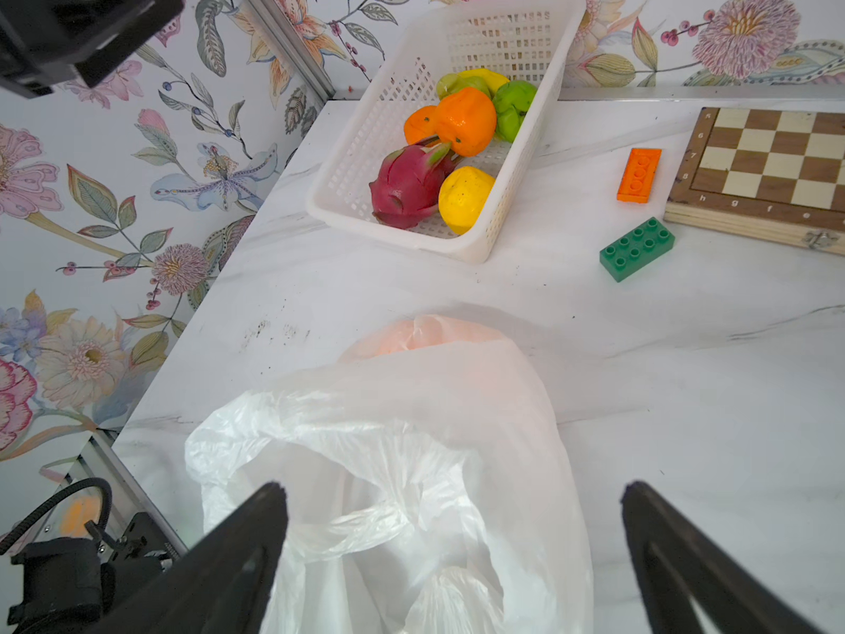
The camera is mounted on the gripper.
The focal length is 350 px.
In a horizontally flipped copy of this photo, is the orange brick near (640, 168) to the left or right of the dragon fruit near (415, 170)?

left

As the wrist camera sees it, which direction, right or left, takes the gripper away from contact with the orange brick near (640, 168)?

left

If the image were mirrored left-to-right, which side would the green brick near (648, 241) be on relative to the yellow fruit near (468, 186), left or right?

left

